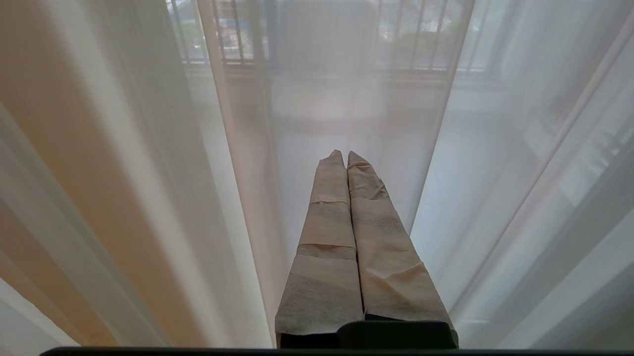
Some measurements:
Q1. Tell me how far into the scene the spot at (353, 61) sits, measured from the camera. [mm] Leave out the unit.
A1. 285

Q2. What distance separates the spot at (364, 61) from the camera (mm)? Leave out the unit.
A2. 286

Q3. What's the straight distance from the spot at (353, 61) over to the spot at (364, 61) (mm)? Leave out the unit.
A3. 10

